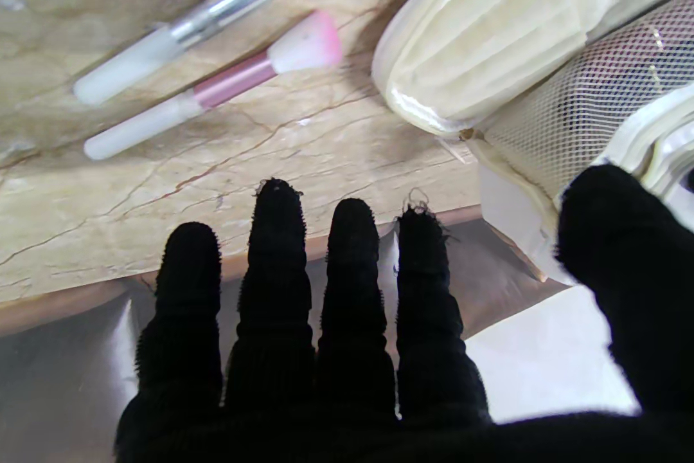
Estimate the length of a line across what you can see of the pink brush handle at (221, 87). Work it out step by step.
Physical span: about 3.9 cm
Opposite edges: (196, 100), (270, 63)
Span in pixels = sqrt((270 - 196)^2 + (100 - 63)^2) = 83 px
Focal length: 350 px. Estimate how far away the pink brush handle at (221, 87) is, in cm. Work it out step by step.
Depth = focal length * physical span / span in pixels = 350 * 3.9 / 83 = 16.4 cm
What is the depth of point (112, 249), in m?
0.33
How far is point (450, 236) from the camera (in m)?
0.67
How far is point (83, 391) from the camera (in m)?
0.36
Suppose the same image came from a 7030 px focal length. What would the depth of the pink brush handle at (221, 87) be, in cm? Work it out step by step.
Depth = focal length * physical span / span in pixels = 7030 * 3.9 / 83 = 330.3 cm
